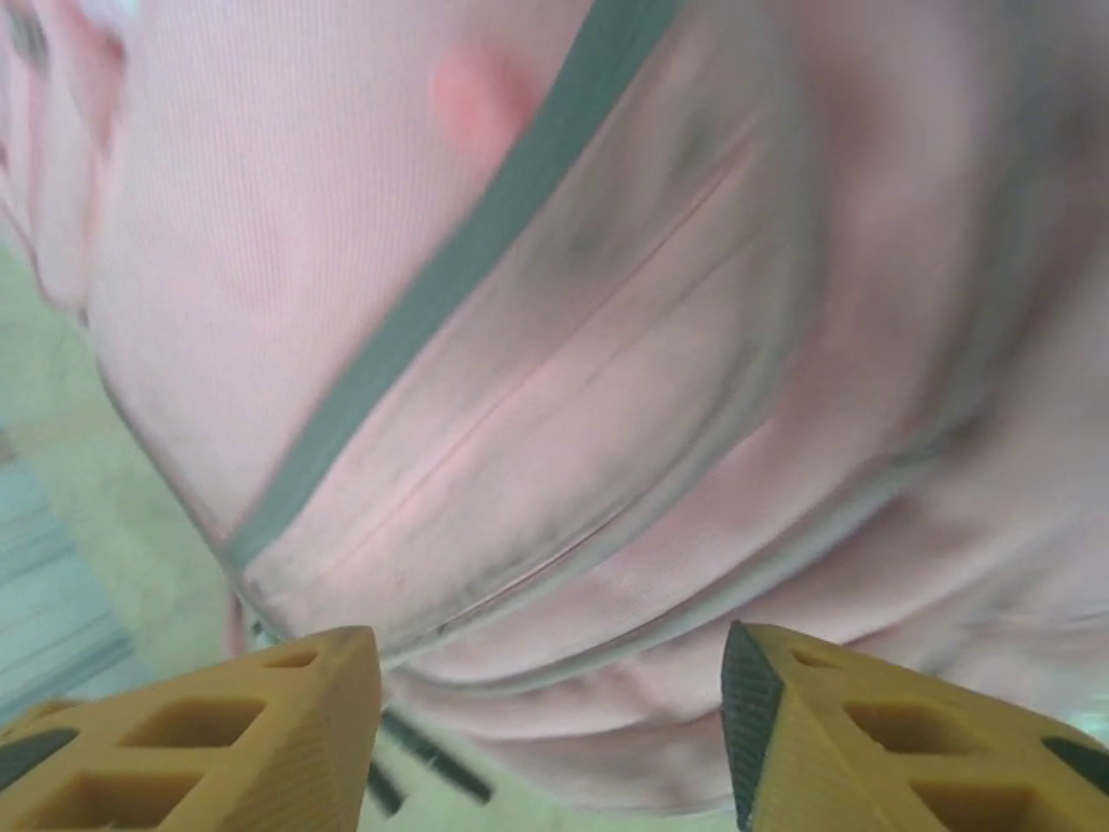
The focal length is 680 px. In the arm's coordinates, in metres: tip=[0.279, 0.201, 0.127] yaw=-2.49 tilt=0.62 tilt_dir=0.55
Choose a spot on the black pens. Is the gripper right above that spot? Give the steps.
Black pens: pixel (447, 765)
Going straight down, the gripper lands at: (808, 400)
Error right in the picture ≈ -0.150 m
Error up in the picture ≈ -0.241 m
Picture right, in the arm's axes = (cos(yaw), sin(yaw)) = (cos(-2.49), sin(-2.49)) = (-0.795, -0.606)
Picture up, in the arm's axes = (-sin(yaw), cos(yaw)) = (0.606, -0.795)
Move = error right × picture right + error up × picture up = -0.150 × (-0.795, -0.606) + (-0.241) × (0.606, -0.795) = (-0.027, 0.282) m
Target = tip + move = (0.279, 0.201) + (-0.027, 0.282) = (0.252, 0.483) m
Distance to move = √((-0.027)² + 0.282²) = 0.283 m
Lined up (within 0.02 m)? 0.283 ≥ 0.02, so no
